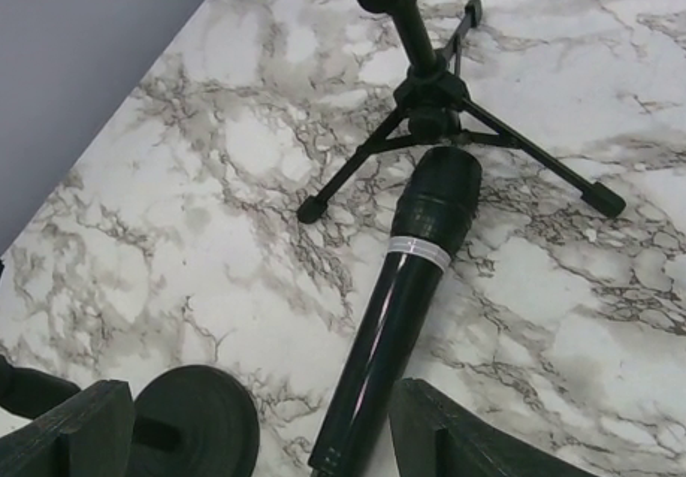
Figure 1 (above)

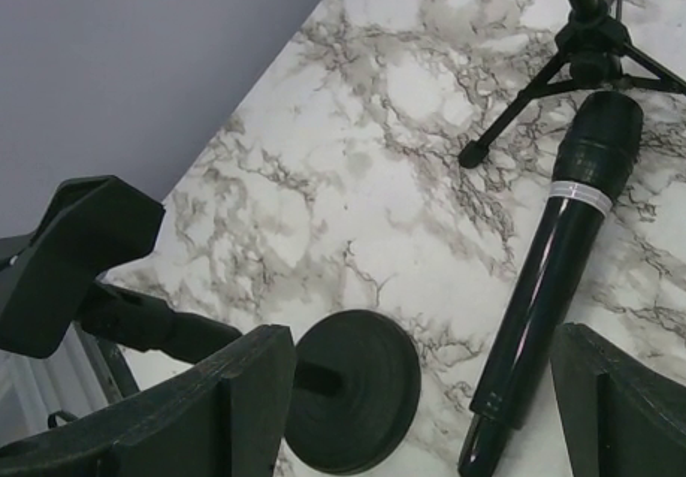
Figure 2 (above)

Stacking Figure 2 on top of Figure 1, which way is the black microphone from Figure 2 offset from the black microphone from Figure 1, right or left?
right
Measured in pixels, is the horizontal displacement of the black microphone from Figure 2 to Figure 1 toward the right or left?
left
